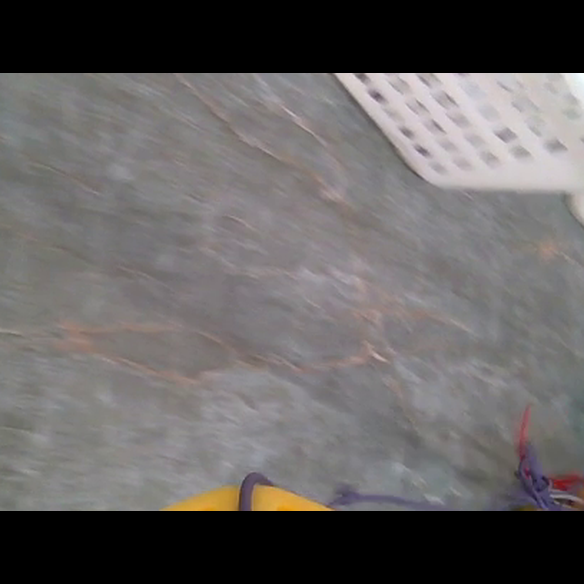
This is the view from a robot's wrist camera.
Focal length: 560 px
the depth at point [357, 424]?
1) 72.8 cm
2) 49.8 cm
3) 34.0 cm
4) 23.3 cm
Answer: 4)
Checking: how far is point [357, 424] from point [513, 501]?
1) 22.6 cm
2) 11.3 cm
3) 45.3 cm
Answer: 2)
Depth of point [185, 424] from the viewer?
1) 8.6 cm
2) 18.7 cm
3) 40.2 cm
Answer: 2)
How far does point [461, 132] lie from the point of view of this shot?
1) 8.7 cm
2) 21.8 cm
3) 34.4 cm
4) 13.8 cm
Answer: 2)
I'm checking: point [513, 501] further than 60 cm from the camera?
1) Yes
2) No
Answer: 2)
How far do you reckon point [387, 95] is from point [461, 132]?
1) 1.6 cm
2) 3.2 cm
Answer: 2)
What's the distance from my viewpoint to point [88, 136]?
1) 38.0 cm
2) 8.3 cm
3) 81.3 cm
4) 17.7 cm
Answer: 4)
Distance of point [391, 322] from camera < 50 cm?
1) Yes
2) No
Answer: 1)
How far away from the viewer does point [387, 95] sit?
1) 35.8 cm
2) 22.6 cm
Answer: 2)
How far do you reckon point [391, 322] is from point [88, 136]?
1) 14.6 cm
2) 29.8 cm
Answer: 1)
